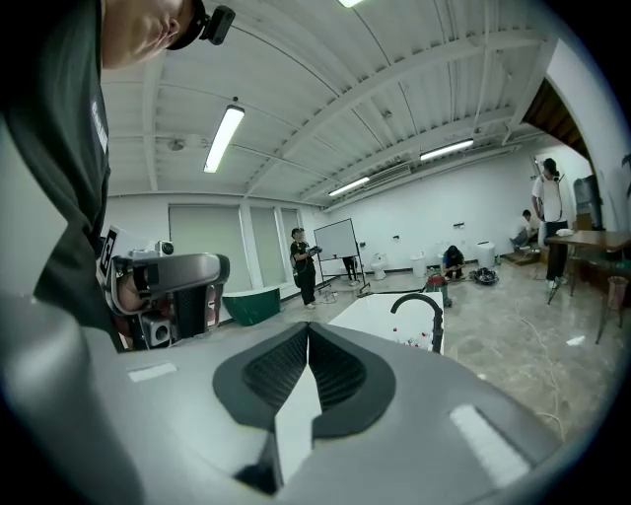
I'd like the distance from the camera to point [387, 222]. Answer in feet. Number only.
14.4

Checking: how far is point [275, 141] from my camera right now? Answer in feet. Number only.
6.8

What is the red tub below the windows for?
The tub is green, not red.

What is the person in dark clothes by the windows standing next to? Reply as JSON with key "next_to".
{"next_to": "a whiteboard on a stand"}

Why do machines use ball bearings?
They reduce friction between moving parts so that they turn smoothly.

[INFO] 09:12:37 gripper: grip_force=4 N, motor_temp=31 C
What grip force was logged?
4 N

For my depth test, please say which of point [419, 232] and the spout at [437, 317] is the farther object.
point [419, 232]

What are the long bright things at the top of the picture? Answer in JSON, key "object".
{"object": "ceiling lights"}

